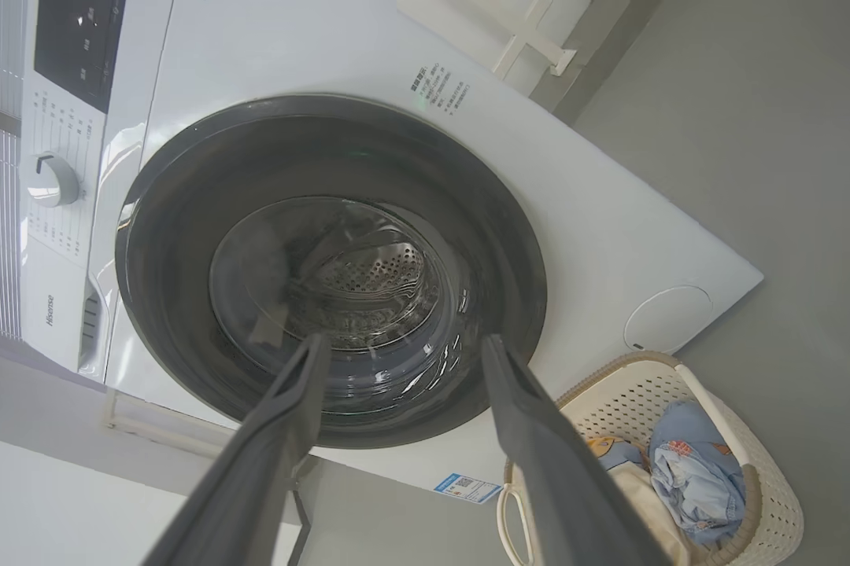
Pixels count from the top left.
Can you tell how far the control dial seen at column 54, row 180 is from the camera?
approximately 384 millimetres
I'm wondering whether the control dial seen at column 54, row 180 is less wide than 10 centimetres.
yes
